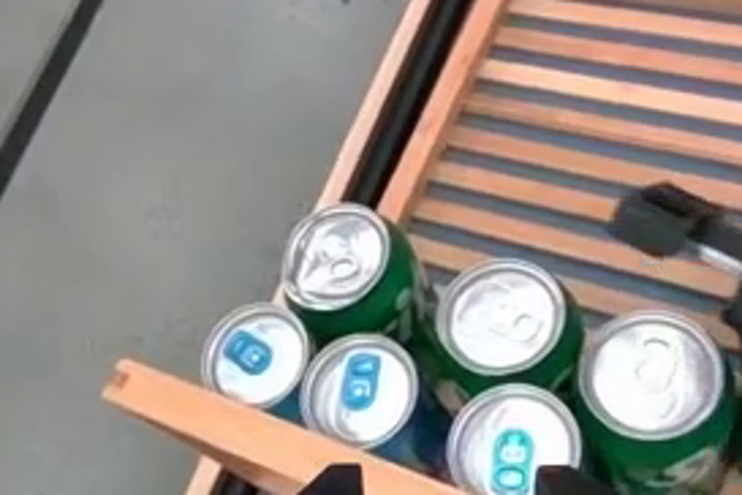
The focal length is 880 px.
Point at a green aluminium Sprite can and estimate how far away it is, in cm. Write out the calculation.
Position in the image: (354, 286)
Opposite edges: (284, 274), (422, 274)
Span in pixels = 422 - 284 = 138 px
True span ≈ 6.4 cm
Depth = focal length × true span / span in pixels = 880 × 6.4 / 138 = 40.8 cm
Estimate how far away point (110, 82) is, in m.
1.903
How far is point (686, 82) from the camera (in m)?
0.527
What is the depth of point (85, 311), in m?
1.663
